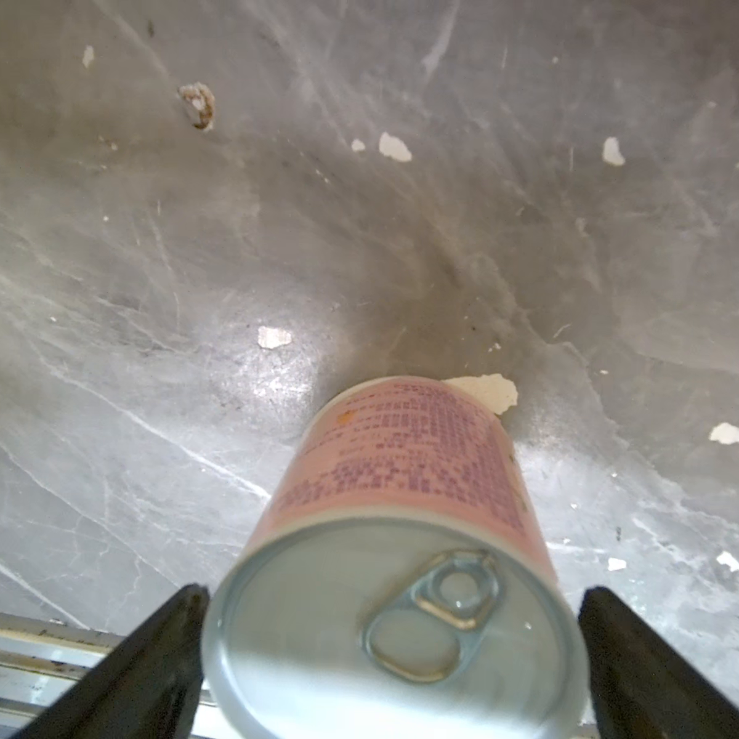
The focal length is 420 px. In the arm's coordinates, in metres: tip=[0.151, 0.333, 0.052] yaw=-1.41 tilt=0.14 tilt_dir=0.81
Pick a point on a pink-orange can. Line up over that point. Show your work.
Pink-orange can: pixel (393, 622)
Going straight down, the gripper lands at: (387, 607)
Offset right in the picture ≈ 0.003 m
Offset up in the picture ≈ 0.010 m, ignoring height (the point only appears below the landing spot because of the viewpoint)
Picture right, in the arm's axes = (cos(yaw), sin(yaw)) = (cos(-1.41), sin(-1.41)) = (0.160, -0.987)
Picture up, in the arm's axes = (-sin(yaw), cos(yaw)) = (0.987, 0.160)
Move = offset right · picture right + offset up · picture up = 0.003 · (0.160, -0.987) + 0.010 · (0.987, 0.160) = (0.010, -0.001) m
Target = tip + move = (0.151, 0.333) + (0.010, -0.001) = (0.161, 0.332) m
Length of the move = √(0.010² + (-0.001)²) = 0.010 m
Lined up already (within 0.02 m)? 0.010 < 0.02, so yes
